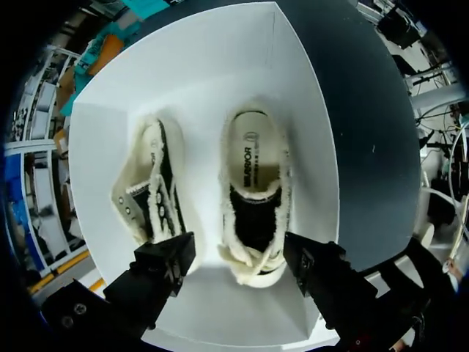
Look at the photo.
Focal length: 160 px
(1) To pick up the shoe at (254,176), how wide is it across?
(a) 2.3 in (b) 10.9 in (c) 5.0 in (d) 1.1 in
Solution: (a)
